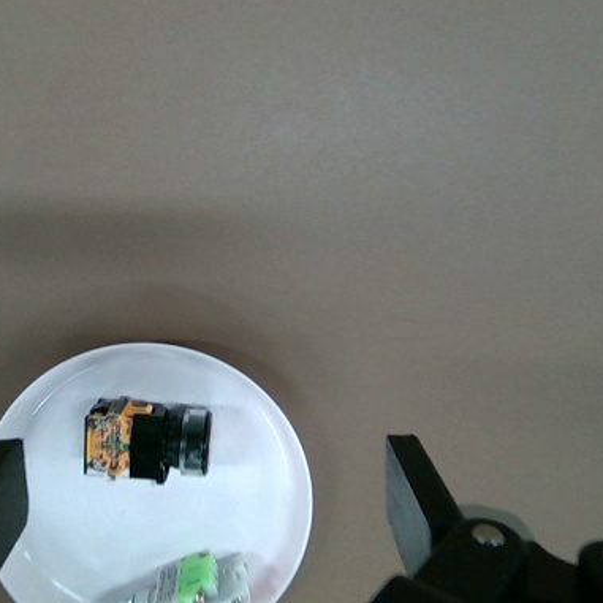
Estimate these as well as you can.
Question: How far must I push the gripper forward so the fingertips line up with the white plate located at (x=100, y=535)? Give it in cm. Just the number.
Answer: 18

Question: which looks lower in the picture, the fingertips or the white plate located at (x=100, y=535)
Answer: the white plate located at (x=100, y=535)

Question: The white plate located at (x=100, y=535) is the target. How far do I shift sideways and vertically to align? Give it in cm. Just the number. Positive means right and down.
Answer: -7, +14

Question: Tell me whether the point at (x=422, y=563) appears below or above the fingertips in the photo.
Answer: below

